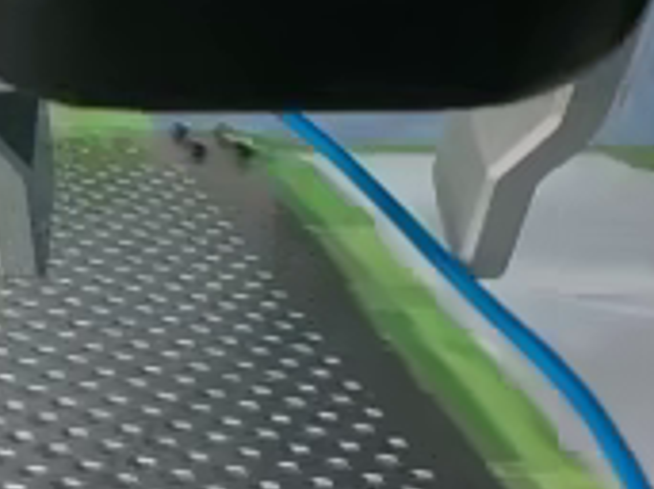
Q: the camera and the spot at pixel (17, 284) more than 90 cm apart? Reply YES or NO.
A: NO
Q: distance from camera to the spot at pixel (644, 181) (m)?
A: 0.823 m
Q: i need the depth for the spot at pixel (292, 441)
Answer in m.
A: 0.440 m
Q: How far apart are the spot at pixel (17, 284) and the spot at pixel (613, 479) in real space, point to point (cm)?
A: 26.0 cm
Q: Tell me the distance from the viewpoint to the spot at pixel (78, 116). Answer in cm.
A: 71.9 cm
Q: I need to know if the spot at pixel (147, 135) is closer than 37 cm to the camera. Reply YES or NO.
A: NO
